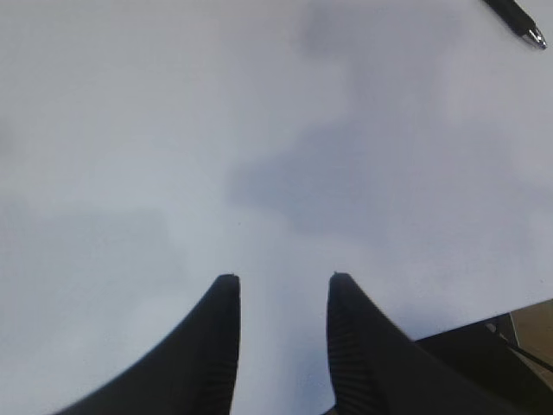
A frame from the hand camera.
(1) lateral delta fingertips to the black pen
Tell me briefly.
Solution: 151 millimeters to the right, approximately.
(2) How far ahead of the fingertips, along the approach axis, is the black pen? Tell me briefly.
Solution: 191 millimeters more.
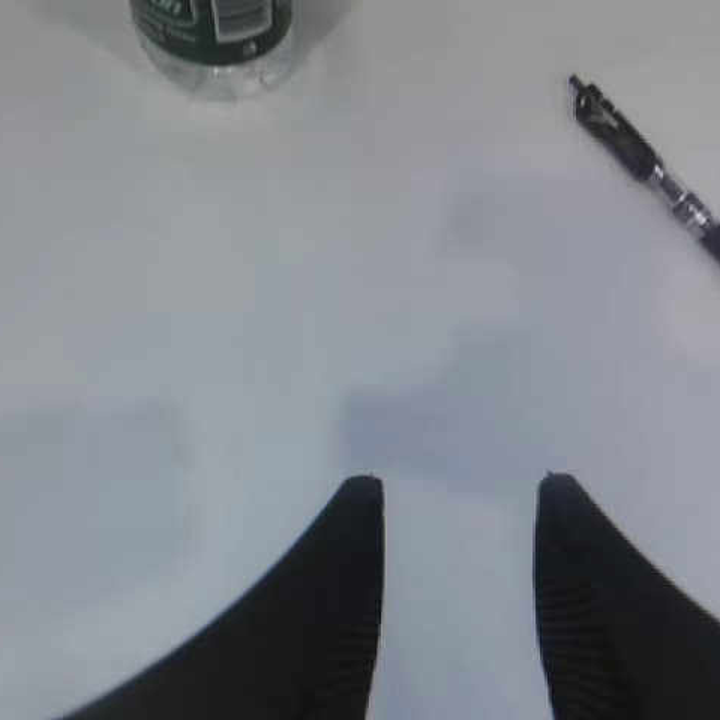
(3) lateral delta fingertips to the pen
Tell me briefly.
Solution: 61 millimeters to the right, approximately.
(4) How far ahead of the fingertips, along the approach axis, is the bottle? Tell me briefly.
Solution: 185 millimeters more.
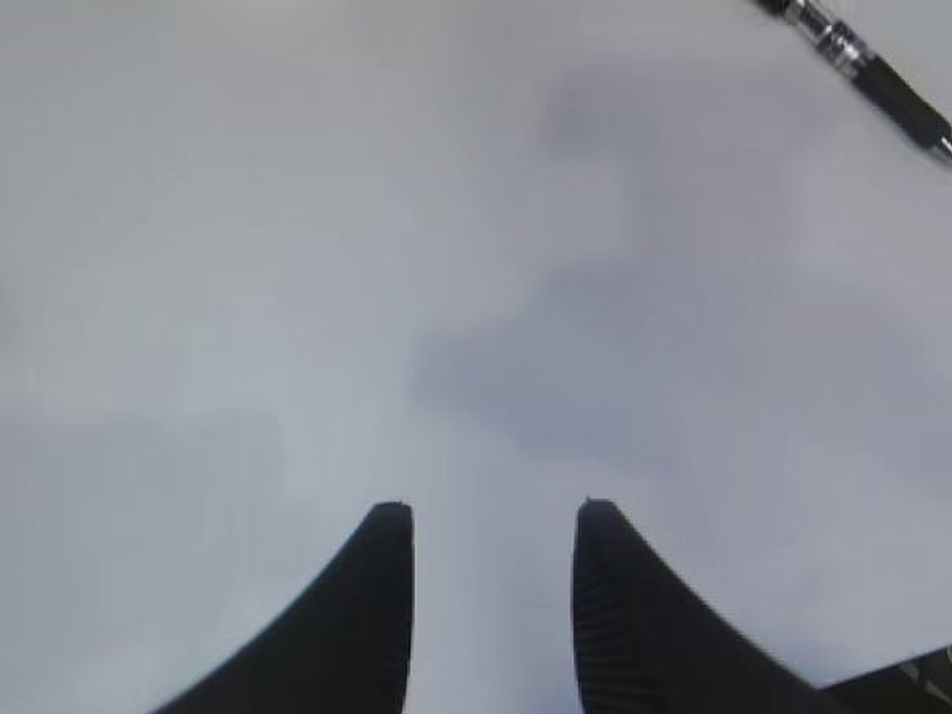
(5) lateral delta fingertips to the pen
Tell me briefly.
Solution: 127 millimeters to the right, approximately.
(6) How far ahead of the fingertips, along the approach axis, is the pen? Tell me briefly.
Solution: 207 millimeters more.
